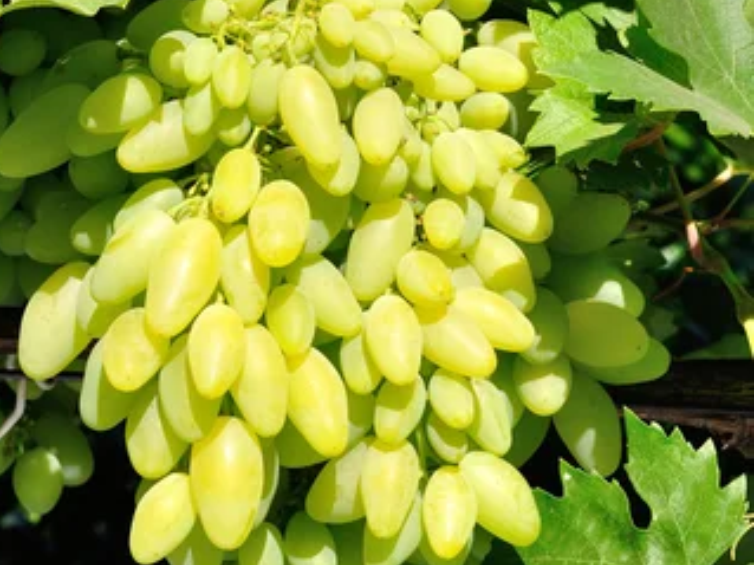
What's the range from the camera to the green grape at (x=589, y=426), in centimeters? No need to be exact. 68 centimeters.
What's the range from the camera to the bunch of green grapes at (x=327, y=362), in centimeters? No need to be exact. 64 centimeters.
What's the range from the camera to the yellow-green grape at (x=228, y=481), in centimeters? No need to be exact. 62 centimeters.
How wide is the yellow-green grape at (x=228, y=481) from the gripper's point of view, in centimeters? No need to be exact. 2 centimeters.
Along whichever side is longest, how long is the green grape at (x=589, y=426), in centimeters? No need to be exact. 3 centimeters.
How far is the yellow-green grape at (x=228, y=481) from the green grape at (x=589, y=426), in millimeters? 117 millimeters.
